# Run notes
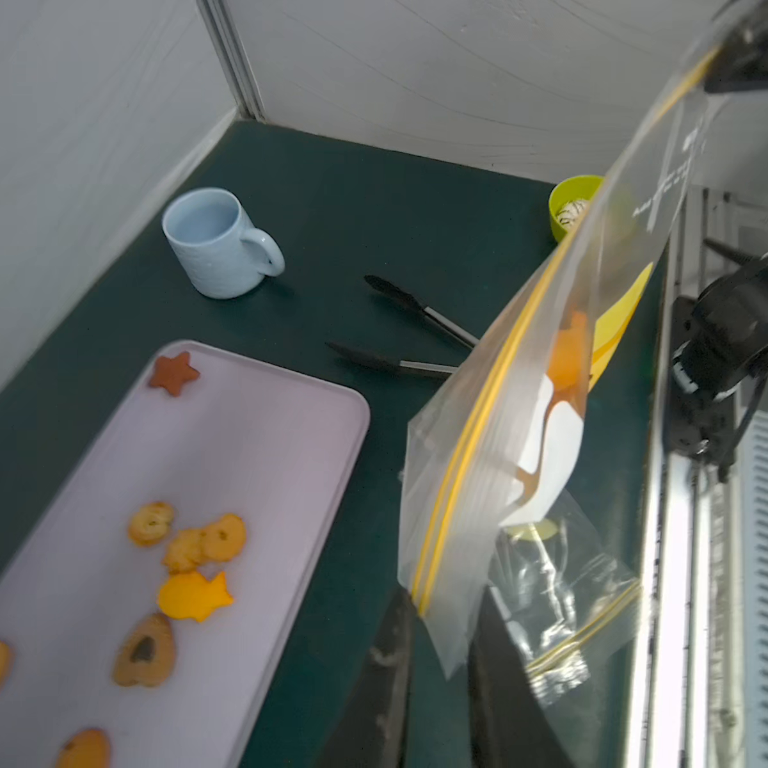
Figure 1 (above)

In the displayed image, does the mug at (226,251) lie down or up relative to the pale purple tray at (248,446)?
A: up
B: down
A
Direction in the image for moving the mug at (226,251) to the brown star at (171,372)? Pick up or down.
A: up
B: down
B
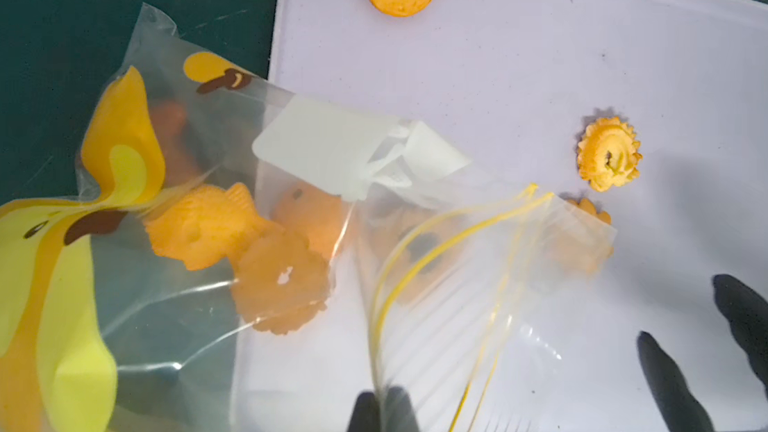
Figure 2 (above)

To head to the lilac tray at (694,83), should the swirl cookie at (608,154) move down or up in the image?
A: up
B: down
A
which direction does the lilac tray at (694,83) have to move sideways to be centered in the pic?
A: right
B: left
B
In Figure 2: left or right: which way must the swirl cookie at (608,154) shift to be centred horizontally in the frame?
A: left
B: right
A
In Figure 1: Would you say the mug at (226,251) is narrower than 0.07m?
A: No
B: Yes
A
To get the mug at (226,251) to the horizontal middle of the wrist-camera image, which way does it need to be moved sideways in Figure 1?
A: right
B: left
A
